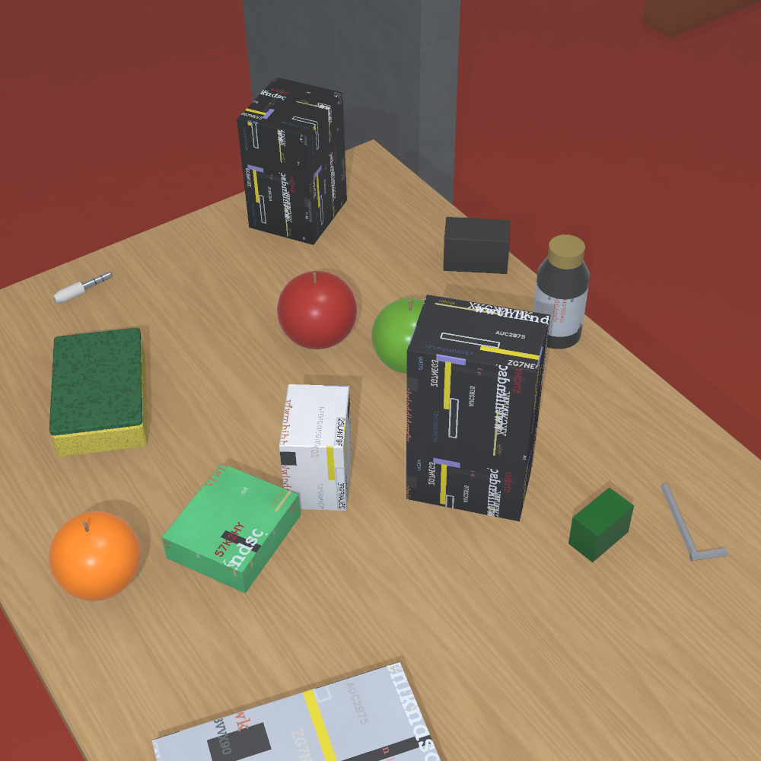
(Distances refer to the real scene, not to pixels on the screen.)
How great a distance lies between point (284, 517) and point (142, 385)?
189 millimetres

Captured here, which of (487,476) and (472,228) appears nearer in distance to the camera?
(487,476)

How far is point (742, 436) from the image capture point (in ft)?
7.222

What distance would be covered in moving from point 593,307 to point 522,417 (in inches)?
65.23

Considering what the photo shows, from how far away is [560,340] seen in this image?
1.050 metres

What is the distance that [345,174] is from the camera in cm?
118.9

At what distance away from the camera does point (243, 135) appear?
1104mm

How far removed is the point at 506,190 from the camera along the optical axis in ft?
8.973

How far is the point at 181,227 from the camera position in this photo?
1186mm

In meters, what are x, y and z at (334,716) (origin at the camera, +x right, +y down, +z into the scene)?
(-0.030, 0.221, 0.790)

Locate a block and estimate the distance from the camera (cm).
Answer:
(600,524), 87.8 cm

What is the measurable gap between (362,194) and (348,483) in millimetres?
387

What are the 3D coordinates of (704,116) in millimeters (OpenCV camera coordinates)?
(793, -648, 2937)

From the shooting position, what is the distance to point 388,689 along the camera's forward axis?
31.63 inches

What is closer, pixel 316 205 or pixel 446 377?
pixel 446 377

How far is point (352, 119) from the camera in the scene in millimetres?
2377

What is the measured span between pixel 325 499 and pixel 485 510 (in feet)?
0.405

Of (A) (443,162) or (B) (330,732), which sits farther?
(A) (443,162)
